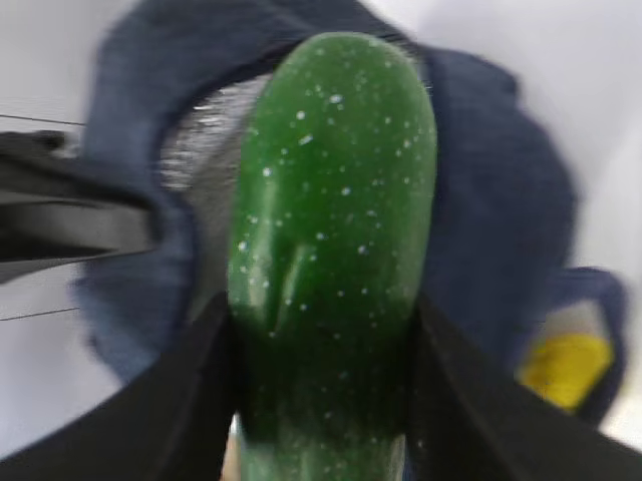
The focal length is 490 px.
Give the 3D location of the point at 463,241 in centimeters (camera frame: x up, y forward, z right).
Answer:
(-1.0, 26.7, 7.6)

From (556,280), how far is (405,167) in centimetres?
23.4

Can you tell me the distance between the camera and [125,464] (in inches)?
2.29

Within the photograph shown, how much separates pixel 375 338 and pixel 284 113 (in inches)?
1.82

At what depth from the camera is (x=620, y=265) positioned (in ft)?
0.898

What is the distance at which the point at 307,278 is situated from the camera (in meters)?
0.090

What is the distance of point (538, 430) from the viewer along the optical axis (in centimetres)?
6.7

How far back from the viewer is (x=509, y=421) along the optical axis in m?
0.069

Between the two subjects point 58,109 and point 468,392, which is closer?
point 468,392

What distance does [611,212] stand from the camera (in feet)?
0.905

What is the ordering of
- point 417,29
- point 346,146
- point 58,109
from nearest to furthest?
point 346,146, point 417,29, point 58,109

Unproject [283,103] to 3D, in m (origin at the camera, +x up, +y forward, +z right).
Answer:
(0.022, 0.090, -0.007)

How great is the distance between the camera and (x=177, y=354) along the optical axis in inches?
3.54

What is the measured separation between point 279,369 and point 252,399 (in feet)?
0.038

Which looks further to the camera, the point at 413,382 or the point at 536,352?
the point at 536,352

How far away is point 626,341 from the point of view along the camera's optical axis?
272mm

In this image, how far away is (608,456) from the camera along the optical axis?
0.060m

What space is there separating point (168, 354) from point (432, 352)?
48mm

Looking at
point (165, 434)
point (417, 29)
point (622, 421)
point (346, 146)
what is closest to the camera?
point (165, 434)

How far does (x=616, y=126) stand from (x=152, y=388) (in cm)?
28.0

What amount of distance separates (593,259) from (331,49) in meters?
0.250

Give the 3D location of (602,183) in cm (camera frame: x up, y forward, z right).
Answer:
(2.2, 27.8, 15.6)

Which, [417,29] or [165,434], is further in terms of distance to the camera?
[417,29]
